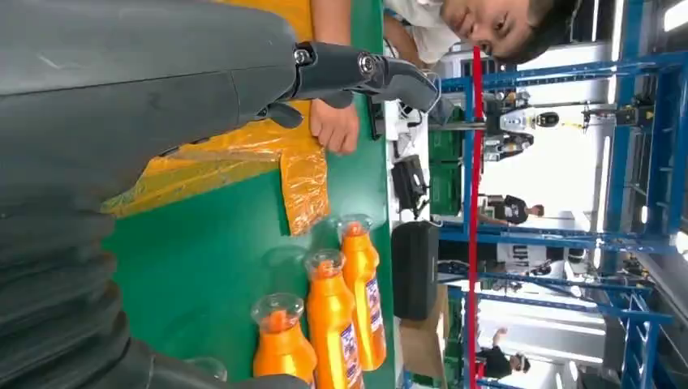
**Question:** The spot at x=457, y=210 — depth? I need it in feet.
**Answer:** 8.0 ft

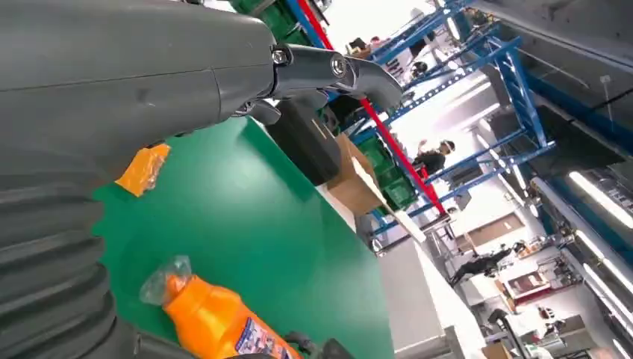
**Question:** The spot at x=185, y=327 — depth? I need it in feet.
**Answer:** 1.1 ft

